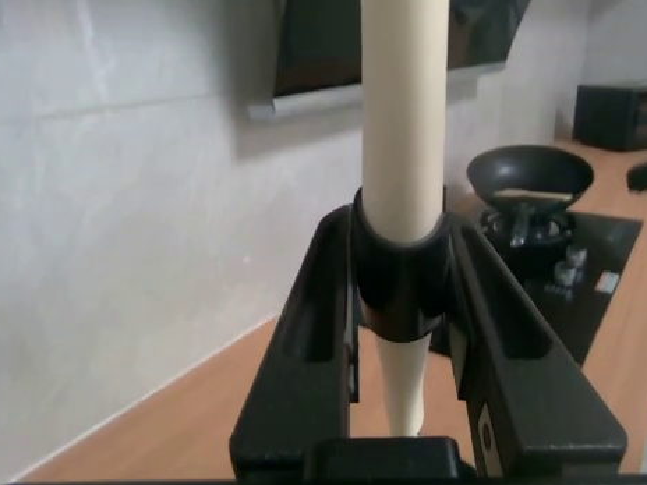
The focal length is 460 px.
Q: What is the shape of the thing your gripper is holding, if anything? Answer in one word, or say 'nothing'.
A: Rod
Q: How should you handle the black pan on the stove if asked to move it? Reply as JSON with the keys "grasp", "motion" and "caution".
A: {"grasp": "hold it firmly by the handle", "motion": "lift slowly and keep it level", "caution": "it may be hot, and anything inside could spill"}
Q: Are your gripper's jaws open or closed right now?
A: The jaws are closed around a pale, rod-like object.
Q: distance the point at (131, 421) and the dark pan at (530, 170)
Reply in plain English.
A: Taking depth into account, the point at (131, 421) and the dark pan at (530, 170) are 97.8 cm apart.
